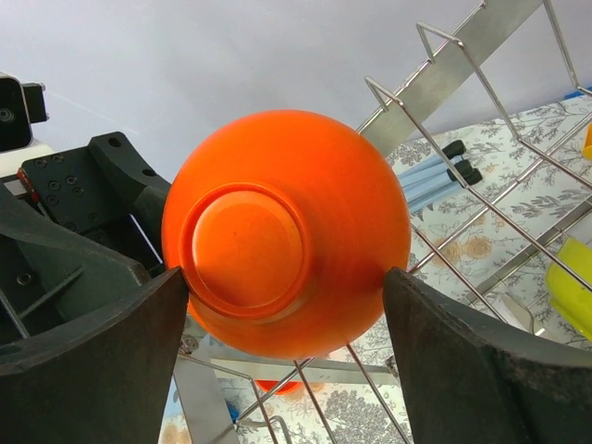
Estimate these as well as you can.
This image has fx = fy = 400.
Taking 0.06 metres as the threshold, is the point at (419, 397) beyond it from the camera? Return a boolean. true
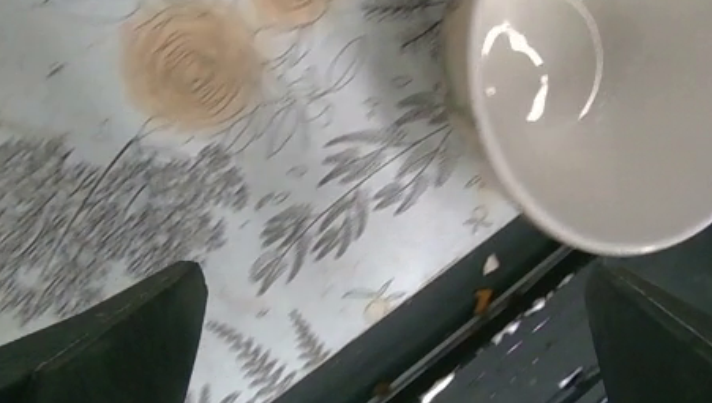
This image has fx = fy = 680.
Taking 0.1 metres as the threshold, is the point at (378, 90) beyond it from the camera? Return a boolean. true
